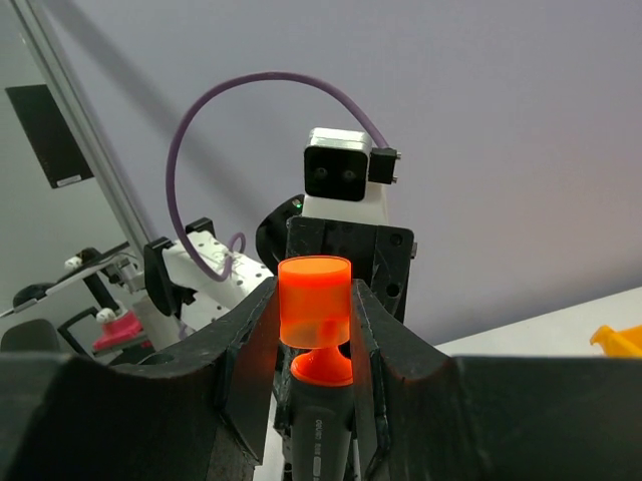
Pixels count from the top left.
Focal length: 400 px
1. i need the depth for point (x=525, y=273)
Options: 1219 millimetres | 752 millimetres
752 millimetres
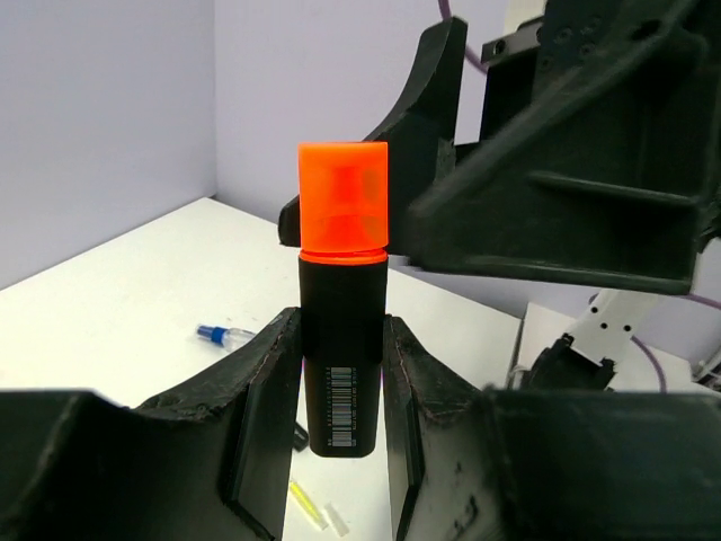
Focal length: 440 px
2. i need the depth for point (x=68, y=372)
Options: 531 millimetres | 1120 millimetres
531 millimetres
